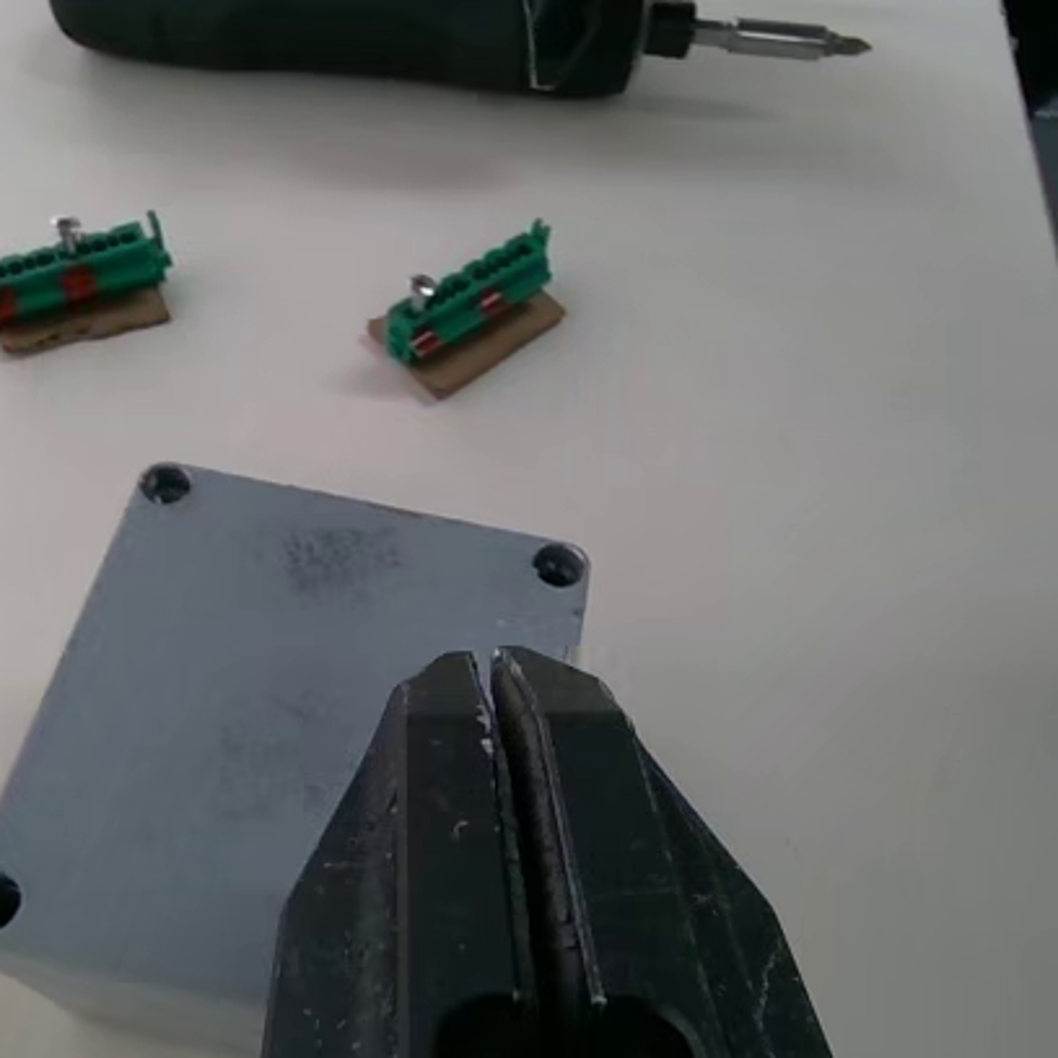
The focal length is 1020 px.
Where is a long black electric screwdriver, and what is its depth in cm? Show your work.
Position in the image: (335, 19)
Endpoints: (76, 38), (862, 38)
Apparent size = 862 − 76 = 786 px
True size ≈ 22.3 cm
Distance = focal length × true size / apparent size = 1020 × 22.3 / 786 = 28.9 cm
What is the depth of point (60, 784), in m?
0.124
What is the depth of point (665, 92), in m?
0.290
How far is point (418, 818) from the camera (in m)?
0.067
